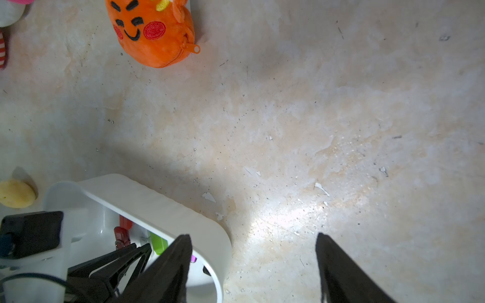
In your own frame, how far and which ways do you need to move to touch the orange tiger toy?
=> 8.7 centimetres left, 11.3 centimetres up, 12.0 centimetres forward
